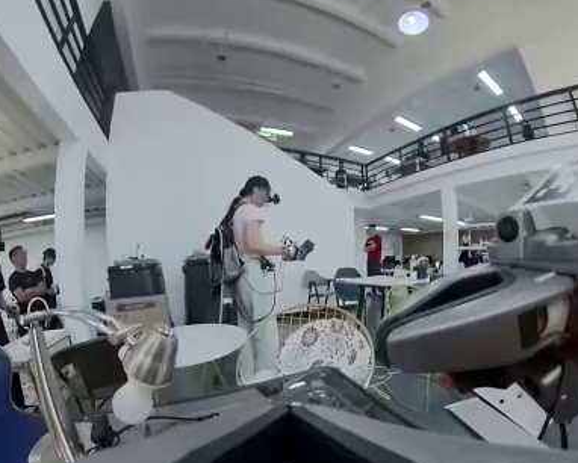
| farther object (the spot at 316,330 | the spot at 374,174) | The spot at 374,174. |
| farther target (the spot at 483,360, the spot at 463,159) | The spot at 463,159. |
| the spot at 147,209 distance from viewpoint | 2802 mm. |
